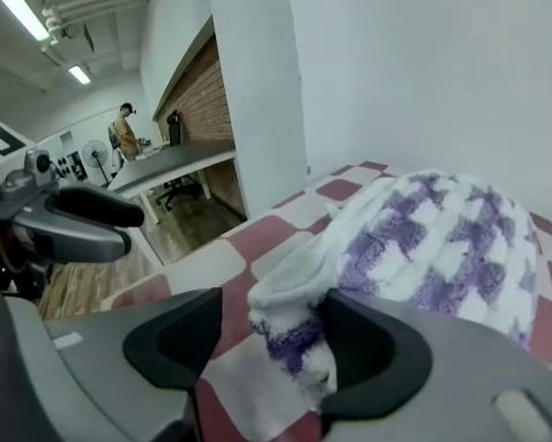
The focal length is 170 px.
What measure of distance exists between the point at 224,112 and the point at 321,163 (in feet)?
3.045

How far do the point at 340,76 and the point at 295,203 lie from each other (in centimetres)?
40.1

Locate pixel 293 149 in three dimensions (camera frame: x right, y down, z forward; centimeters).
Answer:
(4.9, -19.3, 44.4)

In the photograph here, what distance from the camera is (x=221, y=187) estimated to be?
1.717m

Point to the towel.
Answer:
(297,319)

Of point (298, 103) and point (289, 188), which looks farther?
point (289, 188)

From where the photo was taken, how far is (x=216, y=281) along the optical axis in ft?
0.604

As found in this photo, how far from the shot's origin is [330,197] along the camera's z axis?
29.7cm

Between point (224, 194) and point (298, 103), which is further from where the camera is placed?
point (224, 194)

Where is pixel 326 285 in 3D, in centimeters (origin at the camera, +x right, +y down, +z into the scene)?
(2.9, 3.7, 9.5)

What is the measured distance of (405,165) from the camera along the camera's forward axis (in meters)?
0.389

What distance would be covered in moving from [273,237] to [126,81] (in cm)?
581.9

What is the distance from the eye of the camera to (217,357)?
0.394 feet

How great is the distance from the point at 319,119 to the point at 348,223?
1.243 feet

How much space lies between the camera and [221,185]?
1679 mm

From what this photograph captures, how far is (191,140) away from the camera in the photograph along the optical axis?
185.1 centimetres

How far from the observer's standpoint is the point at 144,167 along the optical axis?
926 mm

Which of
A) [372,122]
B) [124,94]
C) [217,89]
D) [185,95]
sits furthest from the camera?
[124,94]
